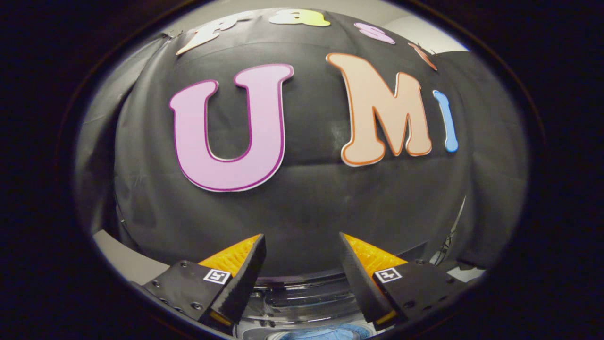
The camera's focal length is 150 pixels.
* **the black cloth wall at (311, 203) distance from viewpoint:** 0.31 m
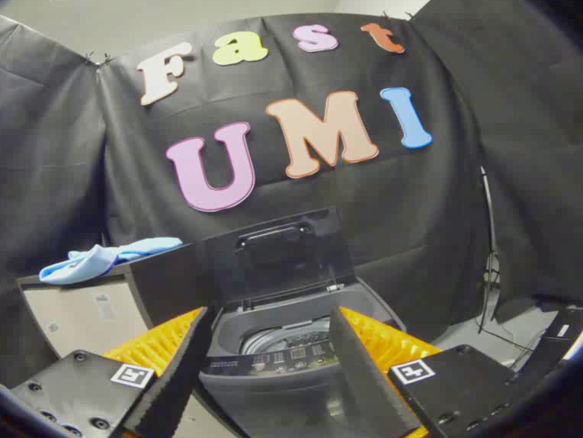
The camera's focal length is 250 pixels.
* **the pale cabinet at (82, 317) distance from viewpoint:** 0.30 m
